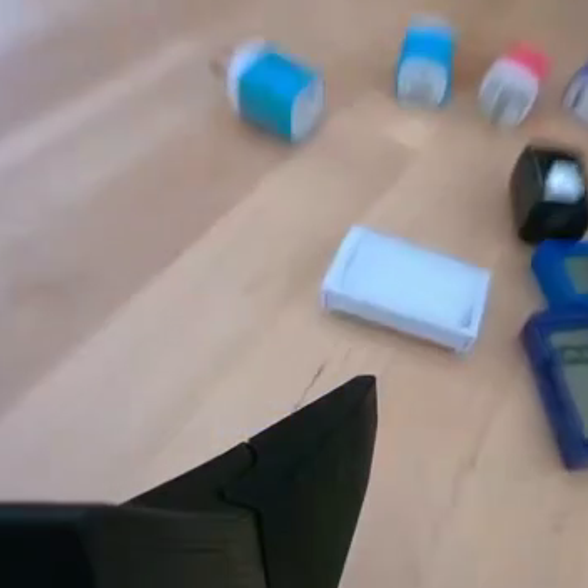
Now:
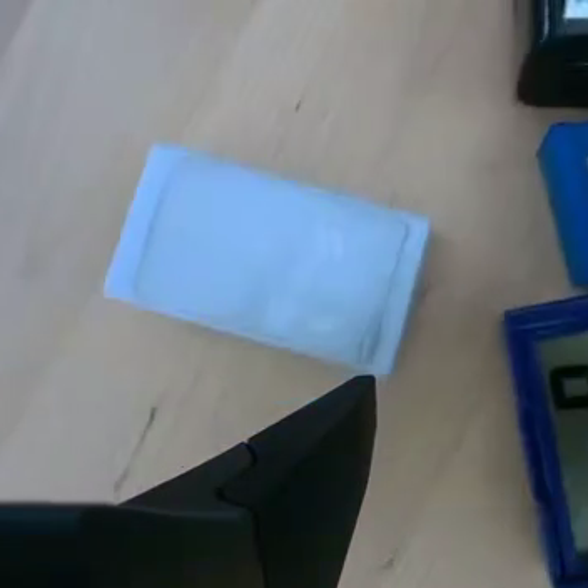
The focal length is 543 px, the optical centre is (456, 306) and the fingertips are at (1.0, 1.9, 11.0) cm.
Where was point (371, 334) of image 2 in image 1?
[466, 317]
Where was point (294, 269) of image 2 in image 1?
[427, 285]
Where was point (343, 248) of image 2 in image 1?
[451, 279]
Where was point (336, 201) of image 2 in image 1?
[447, 260]
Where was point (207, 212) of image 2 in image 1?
[382, 256]
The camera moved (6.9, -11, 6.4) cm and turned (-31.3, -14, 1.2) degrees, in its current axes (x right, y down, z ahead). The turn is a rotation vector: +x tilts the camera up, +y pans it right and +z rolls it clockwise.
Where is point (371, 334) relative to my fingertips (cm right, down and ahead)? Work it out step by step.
Match in image 1: (466, 317)
Lens distortion: small
Without the rotation = (466, 317) rotated by (31.3, 14, -1.2) degrees = (615, -19)
Parallax in y = -19 − 334 = -353 px
Pixels from centre = -19 − 306 = -325 px
Depth = (focal length × move down − pixels from centre × move ahead) / parallax = (543 × (-11) − (-325) × 6.4) / (-353) = (-5973 − (-2080)) / (-353) = -3893 / (-353) = 11.0 cm
Right of the camera = (x − centre x) × depth / focal length = (371 − 456) × 11.0 / 543 = -1.7 cm
Down from the camera = (y − centre y) × depth / focal length = (334 − 306) × 11.0 / 543 = 0.6 cm
From the fingertips = (right, down, depth) − fingertips = (-1.7, 0.6, 11.0) − (1.0, 1.9, 11.0) = (-2.7, -1.3, 0.0) cm
Between the fingers? maybe
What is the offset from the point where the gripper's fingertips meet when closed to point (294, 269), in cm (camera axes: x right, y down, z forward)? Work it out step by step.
Match in image 1: (427, 285)
Lens distortion: small
Without the rotation = (427, 285) rotated by (31.3, 14, -1.2) degrees = (568, -60)
Parallax in y = -60 − 269 = -329 px
Pixels from centre = -60 − 306 = -366 px
Depth = (focal length × move down − pixels from centre × move ahead) / parallax = (543 × (-11) − (-366) × 6.4) / (-329) = (-5973 − (-2342.4)) / (-329) = -3630.6 / (-329) = 11.0 cm
Right of the camera = (x − centre x) × depth / focal length = (294 − 456) × 11.0 / 543 = -3.3 cm
Down from the camera = (y − centre y) × depth / focal length = (269 − 306) × 11.0 / 543 = -0.7 cm
From the fingertips = (right, down, depth) − fingertips = (-3.3, -0.7, 11.0) − (1.0, 1.9, 11.0) = (-4.3, -2.6, 0.0) cm
Between the fingers? no
